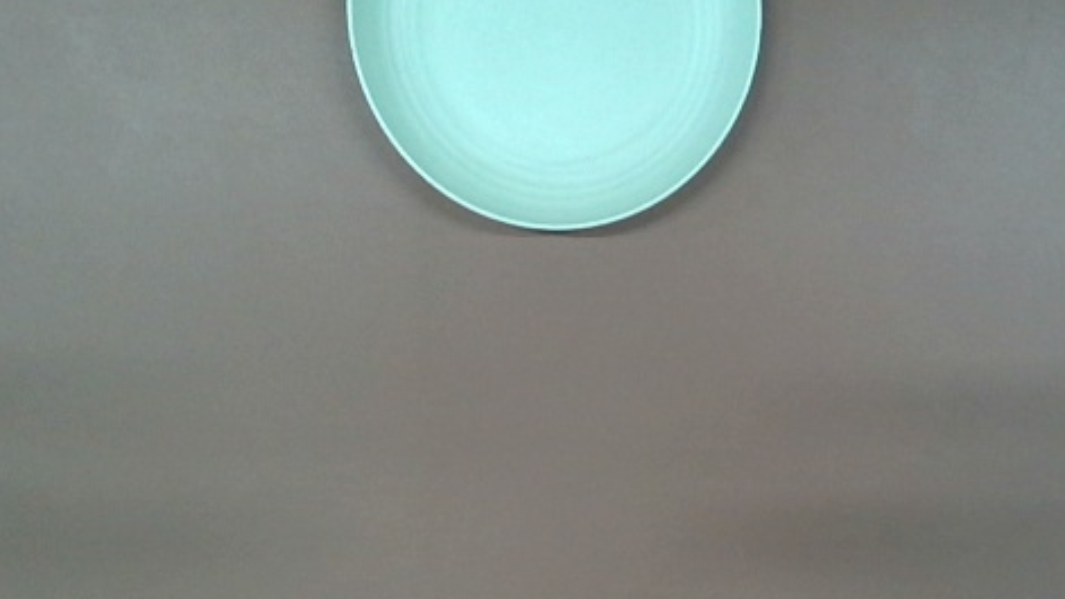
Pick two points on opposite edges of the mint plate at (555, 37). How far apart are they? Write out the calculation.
Real size ≈ 22.6 cm
Opposite edges: (351, 49), (760, 49)
Size in pixels = 760 − 351 = 409 px
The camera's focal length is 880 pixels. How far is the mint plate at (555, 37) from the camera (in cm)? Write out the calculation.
Depth = focal length × real size ÷ size in pixels = 880 × 22.6 ÷ 409 = 48.6 cm
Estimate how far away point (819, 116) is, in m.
0.513
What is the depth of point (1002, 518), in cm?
57.4
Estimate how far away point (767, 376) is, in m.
0.549
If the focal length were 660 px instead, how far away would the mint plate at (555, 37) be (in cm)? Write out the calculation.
Depth = focal length × real size ÷ size in pixels = 660 × 22.6 ÷ 409 = 36.5 cm
